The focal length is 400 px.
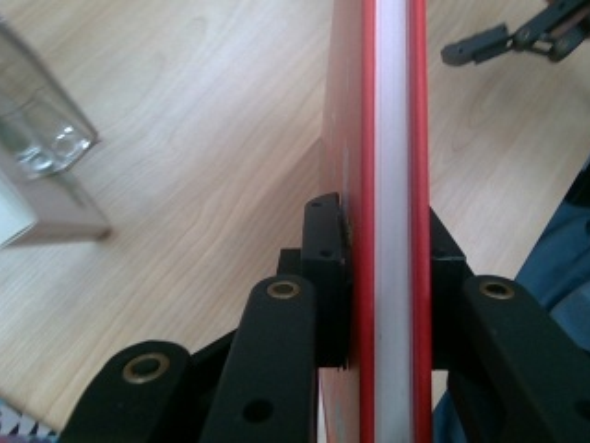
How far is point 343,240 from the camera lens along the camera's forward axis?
92 millimetres

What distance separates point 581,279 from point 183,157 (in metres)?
0.410

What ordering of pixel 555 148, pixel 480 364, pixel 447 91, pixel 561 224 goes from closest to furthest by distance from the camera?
1. pixel 480 364
2. pixel 447 91
3. pixel 555 148
4. pixel 561 224

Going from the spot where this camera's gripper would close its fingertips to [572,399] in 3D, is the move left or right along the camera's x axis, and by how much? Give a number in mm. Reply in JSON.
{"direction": "right", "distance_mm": 17}

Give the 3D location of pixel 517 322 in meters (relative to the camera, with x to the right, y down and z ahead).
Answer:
(0.037, 0.017, 0.063)

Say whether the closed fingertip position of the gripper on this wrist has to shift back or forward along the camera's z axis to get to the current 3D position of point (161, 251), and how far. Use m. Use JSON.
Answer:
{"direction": "forward", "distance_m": 0.178}

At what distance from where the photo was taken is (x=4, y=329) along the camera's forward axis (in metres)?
0.263

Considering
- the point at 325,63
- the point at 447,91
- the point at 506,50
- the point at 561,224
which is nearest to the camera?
the point at 506,50

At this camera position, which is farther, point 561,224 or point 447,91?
point 561,224

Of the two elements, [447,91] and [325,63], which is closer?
[325,63]

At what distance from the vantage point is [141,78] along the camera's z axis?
0.955 feet

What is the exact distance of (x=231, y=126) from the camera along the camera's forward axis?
30.6cm

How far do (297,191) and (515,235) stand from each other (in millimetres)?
218

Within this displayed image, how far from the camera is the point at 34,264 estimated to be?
26.9cm

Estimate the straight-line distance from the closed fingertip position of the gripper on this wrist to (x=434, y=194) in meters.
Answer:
0.261

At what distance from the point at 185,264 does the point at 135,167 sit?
0.076 metres

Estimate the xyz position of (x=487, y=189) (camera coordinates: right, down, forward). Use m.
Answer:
(0.181, -0.030, 0.362)

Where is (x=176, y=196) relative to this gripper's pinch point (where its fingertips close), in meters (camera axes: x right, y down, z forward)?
(-0.103, -0.020, 0.183)

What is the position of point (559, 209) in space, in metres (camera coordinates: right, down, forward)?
(0.297, -0.014, 0.426)

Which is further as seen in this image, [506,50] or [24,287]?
[24,287]

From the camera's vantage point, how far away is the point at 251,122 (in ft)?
1.019

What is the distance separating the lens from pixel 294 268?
0.090 m

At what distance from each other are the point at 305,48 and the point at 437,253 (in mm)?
286

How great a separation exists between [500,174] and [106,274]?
343 millimetres

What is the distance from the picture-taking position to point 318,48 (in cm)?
32.7

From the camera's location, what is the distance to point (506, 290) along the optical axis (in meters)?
0.073
